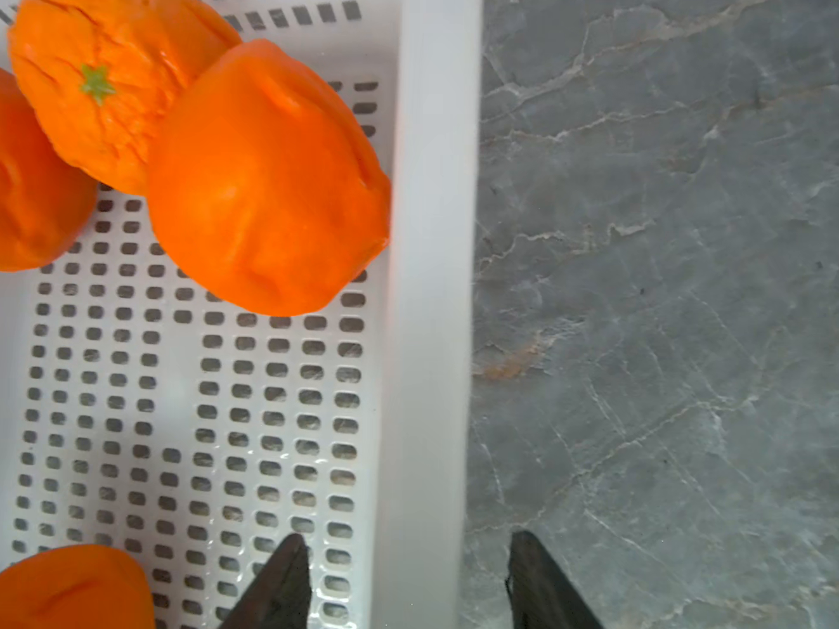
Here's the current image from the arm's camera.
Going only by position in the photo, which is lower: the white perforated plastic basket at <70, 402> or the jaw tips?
the jaw tips
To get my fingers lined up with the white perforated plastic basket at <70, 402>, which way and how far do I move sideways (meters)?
left 0.168 meters
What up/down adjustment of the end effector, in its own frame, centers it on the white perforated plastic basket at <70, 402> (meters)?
down 0.042 meters
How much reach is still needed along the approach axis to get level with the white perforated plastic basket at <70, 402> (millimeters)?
103 millimeters
